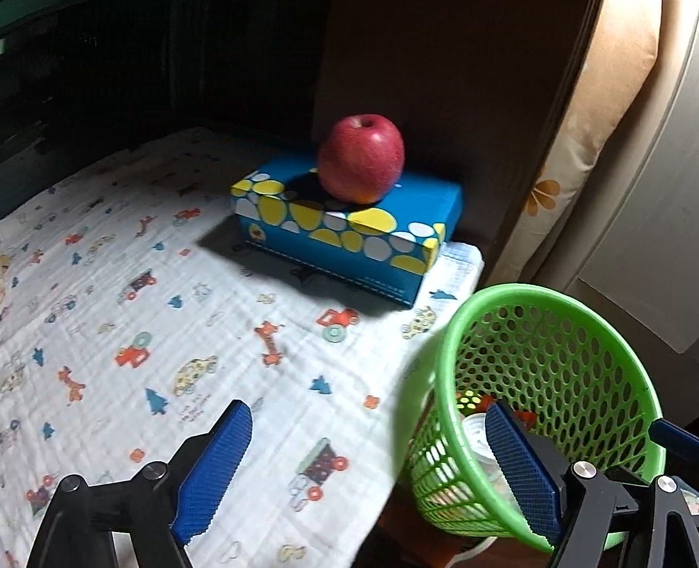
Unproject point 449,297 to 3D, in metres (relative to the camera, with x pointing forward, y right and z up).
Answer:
(0.345, 0.107, -0.014)

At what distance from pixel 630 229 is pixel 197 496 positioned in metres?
0.705

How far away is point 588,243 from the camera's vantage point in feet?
1.830

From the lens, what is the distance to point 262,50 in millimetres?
543

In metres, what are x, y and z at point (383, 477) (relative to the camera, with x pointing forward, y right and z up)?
(0.212, 0.024, -0.142)

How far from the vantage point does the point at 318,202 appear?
12.38 inches

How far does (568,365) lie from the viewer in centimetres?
33.2

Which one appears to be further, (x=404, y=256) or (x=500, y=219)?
(x=500, y=219)

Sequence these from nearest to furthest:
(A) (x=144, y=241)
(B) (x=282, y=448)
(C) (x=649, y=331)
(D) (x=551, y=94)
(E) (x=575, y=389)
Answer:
(B) (x=282, y=448)
(D) (x=551, y=94)
(E) (x=575, y=389)
(A) (x=144, y=241)
(C) (x=649, y=331)

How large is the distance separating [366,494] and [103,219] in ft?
1.755

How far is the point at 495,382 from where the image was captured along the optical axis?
398 millimetres

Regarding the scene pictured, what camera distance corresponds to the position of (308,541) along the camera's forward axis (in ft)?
0.567

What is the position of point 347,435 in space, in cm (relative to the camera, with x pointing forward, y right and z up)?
(23.6, -0.3, -11.6)

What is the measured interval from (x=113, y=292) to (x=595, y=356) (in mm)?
573

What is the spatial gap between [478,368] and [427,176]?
9.58 inches

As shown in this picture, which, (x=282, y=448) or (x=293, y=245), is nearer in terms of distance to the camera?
(x=282, y=448)

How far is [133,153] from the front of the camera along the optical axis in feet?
1.858

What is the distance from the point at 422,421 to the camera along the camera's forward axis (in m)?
0.256

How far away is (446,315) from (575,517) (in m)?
0.282

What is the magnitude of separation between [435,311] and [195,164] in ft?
1.703

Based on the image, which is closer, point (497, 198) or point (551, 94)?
point (551, 94)

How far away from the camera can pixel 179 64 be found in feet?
1.907

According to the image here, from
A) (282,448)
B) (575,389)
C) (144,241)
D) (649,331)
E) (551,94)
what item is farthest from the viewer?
(649,331)
